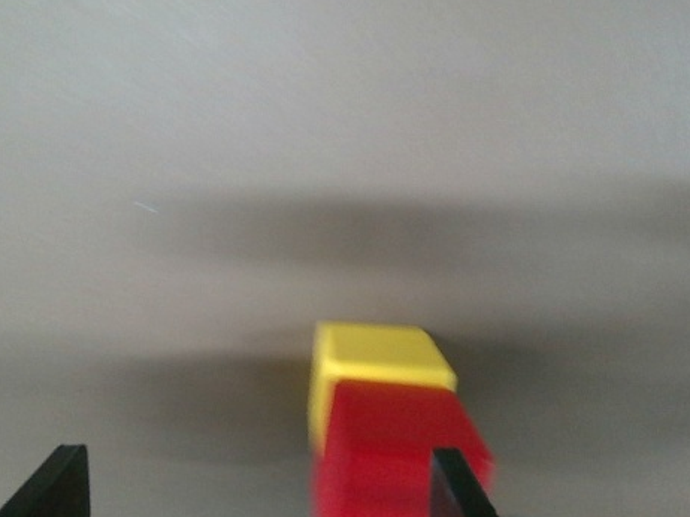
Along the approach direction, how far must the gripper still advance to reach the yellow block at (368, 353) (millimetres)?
About 73 millimetres along the axis.
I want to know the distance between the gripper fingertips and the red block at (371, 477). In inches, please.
That's about 1.6 inches.
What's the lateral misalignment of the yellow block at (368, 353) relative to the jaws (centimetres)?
For the yellow block at (368, 353): 3.9 centimetres to the right.
